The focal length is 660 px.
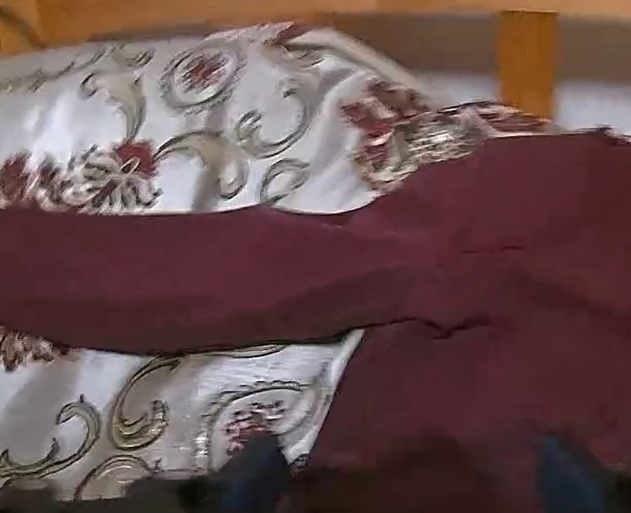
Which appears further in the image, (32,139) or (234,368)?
(32,139)

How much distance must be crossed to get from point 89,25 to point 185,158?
271 mm

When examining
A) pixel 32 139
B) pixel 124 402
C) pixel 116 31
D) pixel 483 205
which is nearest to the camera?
pixel 124 402

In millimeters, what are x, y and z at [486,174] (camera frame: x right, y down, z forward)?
(112, -55, 425)

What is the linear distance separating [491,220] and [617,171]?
0.324ft

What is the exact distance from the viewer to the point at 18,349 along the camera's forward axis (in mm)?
382

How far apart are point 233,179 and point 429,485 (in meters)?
0.289

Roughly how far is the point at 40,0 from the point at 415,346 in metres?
0.566

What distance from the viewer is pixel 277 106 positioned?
506 mm

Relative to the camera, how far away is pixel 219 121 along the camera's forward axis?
49.6cm

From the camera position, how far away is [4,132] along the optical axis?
0.459m

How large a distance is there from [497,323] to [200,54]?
0.339 meters

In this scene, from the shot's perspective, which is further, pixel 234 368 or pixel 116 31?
pixel 116 31

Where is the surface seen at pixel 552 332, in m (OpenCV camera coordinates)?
(0.115, 0.037, 0.308)

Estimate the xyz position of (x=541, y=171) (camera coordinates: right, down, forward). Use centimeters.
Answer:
(14.7, -5.7, 41.5)

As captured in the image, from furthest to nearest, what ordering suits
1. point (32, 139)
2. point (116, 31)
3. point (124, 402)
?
point (116, 31) > point (32, 139) > point (124, 402)

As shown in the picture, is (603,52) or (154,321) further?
(603,52)

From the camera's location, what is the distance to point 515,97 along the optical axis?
1.649ft

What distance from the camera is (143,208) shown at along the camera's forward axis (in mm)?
450

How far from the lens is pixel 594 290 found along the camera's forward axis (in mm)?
306

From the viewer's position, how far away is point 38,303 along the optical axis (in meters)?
0.388

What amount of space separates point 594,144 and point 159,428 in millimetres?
334

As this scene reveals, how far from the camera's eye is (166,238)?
0.424 metres
